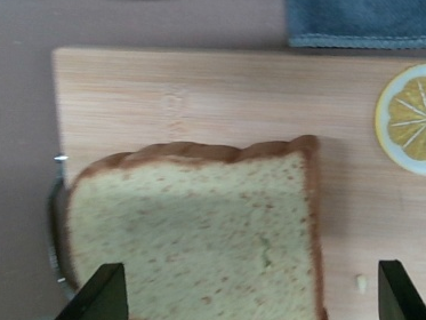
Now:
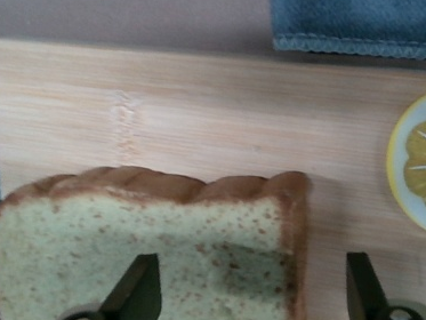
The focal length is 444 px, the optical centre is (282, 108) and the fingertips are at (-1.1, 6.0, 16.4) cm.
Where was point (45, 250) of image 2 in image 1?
[116, 211]
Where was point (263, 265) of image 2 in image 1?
[292, 202]
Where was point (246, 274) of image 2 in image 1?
[279, 211]
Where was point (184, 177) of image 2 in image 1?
[223, 146]
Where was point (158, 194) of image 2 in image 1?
[209, 158]
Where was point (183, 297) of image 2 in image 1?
[230, 235]
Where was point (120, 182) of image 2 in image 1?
[178, 151]
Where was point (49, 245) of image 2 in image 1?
[119, 206]
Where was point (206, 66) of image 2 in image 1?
[238, 61]
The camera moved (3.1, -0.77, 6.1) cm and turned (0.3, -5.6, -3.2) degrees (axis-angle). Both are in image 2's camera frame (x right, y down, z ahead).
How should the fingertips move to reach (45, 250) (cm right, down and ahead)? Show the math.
In image 1: (116, 211)
Lens distortion: small
Corrected for the turn = (116, 211) rotated by (-0.3, 5.6, 3.2) degrees = (158, 202)
Disparity in x = 158 − 45 = 113 px
Pixels from centre = 158 − 282 = -124 px
Depth = (focal length × move right − pixels from centre × move ahead) ÷ disparity = (444 × 3.1 − (-124) × 6.1) ÷ 113 = (1376.4 − (-756.4)) ÷ 113 = 2132.8 ÷ 113 = 18.9 cm
Right of the camera ≈ -10.2 cm
Down from the camera ≈ 6.2 cm
From the fingertips = (right, down, depth) − fingertips = (-10.2, 6.2, 18.9) − (-1.1, 6.0, 16.4) = (-9.1, 0.2, 2.5) cm
If I closed now, would that point be between the fingertips? no
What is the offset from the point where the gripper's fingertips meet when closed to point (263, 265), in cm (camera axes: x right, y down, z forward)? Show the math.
In image 1: (292, 202)
Lens distortion: small
Corrected for the turn = (292, 202) rotated by (-0.3, 5.6, 3.2) degrees = (330, 207)
Disparity in x = 330 − 263 = 67 px
Pixels from centre = 330 − 282 = 48 px
Depth = (focal length × move right − pixels from centre × move ahead) ÷ disparity = (444 × 3.1 − 48 × 6.1) ÷ 67 = (1376.4 − 292.8) ÷ 67 = 1083.6 ÷ 67 = 16.2 cm
Right of the camera = (x − centre x) × depth ÷ focal length = (263 − 282) × 16.2 ÷ 444 = -0.7 cm
Down from the camera = (y − centre y) × depth ÷ focal length = (265 − 108) × 16.2 ÷ 444 = 5.7 cm
From the fingertips = (right, down, depth) − fingertips = (-0.7, 5.7, 16.2) − (-1.1, 6.0, 16.4) = (0.4, -0.3, -0.2) cm
If I closed now, would that point be between the fingertips? yes
